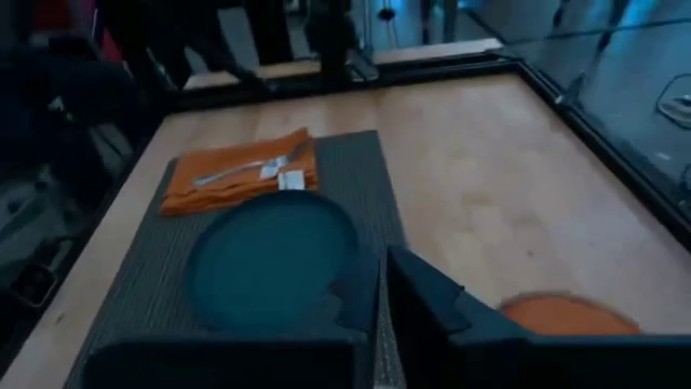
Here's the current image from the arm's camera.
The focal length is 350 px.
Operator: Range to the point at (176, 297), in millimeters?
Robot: About 397 mm from the camera.
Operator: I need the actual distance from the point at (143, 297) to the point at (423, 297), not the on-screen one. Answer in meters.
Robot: roughly 0.43 m
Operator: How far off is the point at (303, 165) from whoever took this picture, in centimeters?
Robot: It's 53 cm away.
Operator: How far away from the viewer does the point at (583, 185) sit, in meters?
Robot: 0.49 m.
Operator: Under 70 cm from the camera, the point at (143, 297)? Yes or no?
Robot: Yes
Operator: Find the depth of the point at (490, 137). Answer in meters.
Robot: The depth is 0.59 m.
